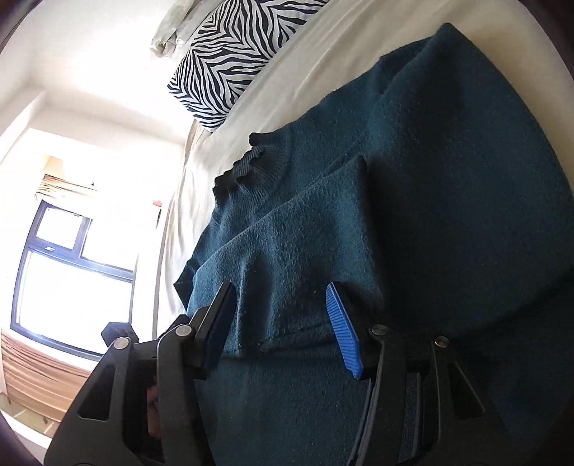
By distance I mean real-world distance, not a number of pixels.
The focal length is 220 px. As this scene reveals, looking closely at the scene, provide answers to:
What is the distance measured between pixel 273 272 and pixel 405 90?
0.545 feet

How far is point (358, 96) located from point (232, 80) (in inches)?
19.51

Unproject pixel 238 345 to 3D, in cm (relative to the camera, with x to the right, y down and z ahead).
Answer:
(-4.2, 10.9, 18.7)

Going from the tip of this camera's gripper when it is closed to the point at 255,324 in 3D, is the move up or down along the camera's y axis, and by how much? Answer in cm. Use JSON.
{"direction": "down", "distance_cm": 4.7}

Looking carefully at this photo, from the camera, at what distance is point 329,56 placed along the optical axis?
203 millimetres

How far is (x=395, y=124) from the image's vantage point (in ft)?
0.364

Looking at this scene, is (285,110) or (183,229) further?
(183,229)

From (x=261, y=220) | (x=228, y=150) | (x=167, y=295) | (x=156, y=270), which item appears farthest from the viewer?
(x=156, y=270)

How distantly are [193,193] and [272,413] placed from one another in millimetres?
561

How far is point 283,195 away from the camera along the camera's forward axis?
0.683ft

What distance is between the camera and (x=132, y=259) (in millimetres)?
1994

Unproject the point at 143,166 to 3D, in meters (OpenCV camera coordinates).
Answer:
(-1.292, -0.587, 1.719)

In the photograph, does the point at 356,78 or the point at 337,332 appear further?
the point at 356,78

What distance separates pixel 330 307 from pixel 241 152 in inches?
11.64

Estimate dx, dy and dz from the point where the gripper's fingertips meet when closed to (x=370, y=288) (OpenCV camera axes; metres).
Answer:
(0.044, -0.006, -0.025)

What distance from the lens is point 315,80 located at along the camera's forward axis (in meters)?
0.216

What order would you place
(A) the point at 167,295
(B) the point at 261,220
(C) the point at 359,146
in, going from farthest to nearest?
(A) the point at 167,295 → (B) the point at 261,220 → (C) the point at 359,146

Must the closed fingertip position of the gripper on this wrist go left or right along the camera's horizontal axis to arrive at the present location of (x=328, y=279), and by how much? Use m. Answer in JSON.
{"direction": "right", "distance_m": 0.028}

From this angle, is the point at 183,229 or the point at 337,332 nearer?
the point at 337,332

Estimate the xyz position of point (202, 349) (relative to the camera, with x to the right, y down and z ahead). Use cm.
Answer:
(-2.9, 4.4, 6.8)

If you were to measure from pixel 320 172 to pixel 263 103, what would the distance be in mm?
243

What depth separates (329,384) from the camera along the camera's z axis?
11.3 centimetres

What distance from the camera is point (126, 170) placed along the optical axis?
67.54 inches

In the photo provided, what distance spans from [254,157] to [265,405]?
0.868 feet

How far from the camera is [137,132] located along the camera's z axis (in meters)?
1.611

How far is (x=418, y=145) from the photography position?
0.102 m

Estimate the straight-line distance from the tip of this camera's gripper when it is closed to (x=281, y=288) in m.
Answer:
0.033
